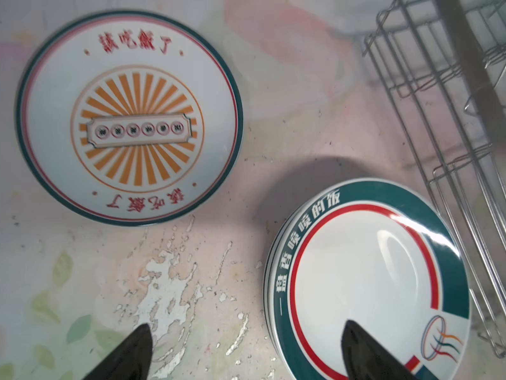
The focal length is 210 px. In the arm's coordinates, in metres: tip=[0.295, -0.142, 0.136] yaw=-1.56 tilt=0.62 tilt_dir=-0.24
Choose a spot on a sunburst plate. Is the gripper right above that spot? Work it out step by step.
Sunburst plate: pixel (129, 118)
Spot straight below the gripper: (222, 278)
Gap right in the image ≈ -0.087 m
Gap up in the image ≈ 0.139 m
Image right, in the arm's axes = (cos(yaw), sin(yaw)) = (cos(-1.56), sin(-1.56)) = (0.011, -1.000)
Image up, in the arm's axes = (-sin(yaw), cos(yaw)) = (1.000, 0.011)
Move = gap right × image right + gap up × image up = -0.087 × (0.011, -1.000) + 0.139 × (1.000, 0.011) = (0.138, 0.089) m
Target = tip + move = (0.295, -0.142) + (0.138, 0.089) = (0.433, -0.053) m
Length of the move = √(0.138² + 0.089²) = 0.164 m
Lined up (within 0.02 m)? 0.164 ≥ 0.02, so no
